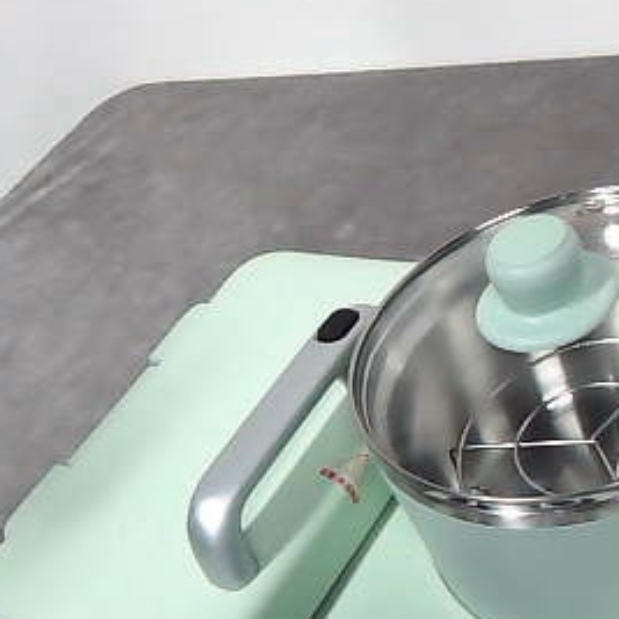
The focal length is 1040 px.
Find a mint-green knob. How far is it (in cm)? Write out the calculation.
Position in the image: (552, 290)
Edges: (539, 348), (560, 220)
Size in pixels = √((560 - 539)² + (348 - 220)²) = 130 px
Actual size ≈ 4.2 cm
Depth = focal length × actual size / size in pixels = 1040 × 4.2 / 130 = 33.6 cm
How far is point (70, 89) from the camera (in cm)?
112.7
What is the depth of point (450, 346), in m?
0.416
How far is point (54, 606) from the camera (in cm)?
46.2
